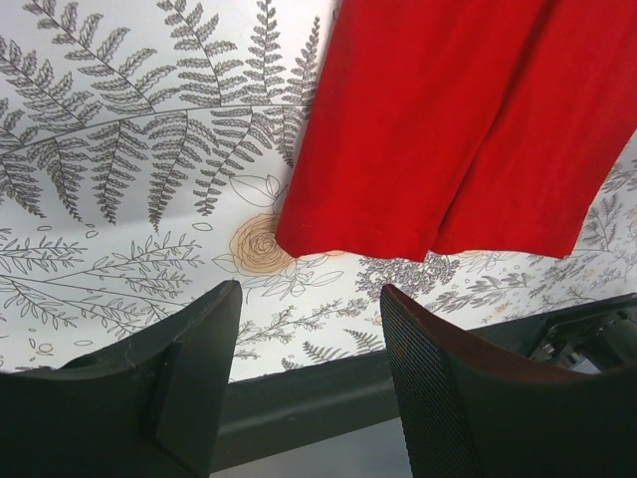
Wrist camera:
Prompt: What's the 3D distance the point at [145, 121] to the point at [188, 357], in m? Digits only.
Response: 0.097

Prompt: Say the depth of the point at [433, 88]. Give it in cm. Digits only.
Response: 17.3

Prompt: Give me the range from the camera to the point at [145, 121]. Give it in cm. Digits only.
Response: 14.5

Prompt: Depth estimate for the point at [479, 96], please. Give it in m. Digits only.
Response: 0.183

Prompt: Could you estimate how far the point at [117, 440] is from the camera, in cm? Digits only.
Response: 6.1

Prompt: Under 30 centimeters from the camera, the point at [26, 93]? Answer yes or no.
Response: yes

